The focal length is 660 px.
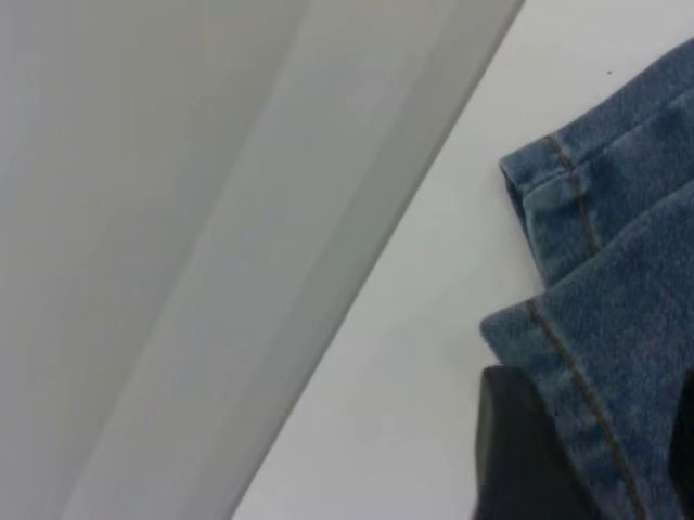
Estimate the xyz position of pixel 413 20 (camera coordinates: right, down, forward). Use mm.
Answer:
(26, -109, 293)

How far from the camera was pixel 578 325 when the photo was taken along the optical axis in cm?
21.9

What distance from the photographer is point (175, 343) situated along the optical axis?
1.018 feet

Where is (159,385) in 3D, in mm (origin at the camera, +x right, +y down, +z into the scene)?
(-91, 55, 313)

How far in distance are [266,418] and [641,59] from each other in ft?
0.664

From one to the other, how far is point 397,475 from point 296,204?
0.127 meters

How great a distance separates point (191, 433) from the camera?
30.9 cm

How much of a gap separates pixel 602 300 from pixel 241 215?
0.527ft

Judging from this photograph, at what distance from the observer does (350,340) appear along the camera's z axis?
0.266 metres

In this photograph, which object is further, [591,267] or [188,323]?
[188,323]

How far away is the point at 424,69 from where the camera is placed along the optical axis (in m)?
0.282

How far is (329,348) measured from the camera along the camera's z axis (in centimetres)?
27.4

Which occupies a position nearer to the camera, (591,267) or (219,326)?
(591,267)

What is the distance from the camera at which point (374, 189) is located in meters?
0.282

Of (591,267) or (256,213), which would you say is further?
(256,213)

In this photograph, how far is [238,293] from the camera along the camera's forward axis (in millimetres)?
305
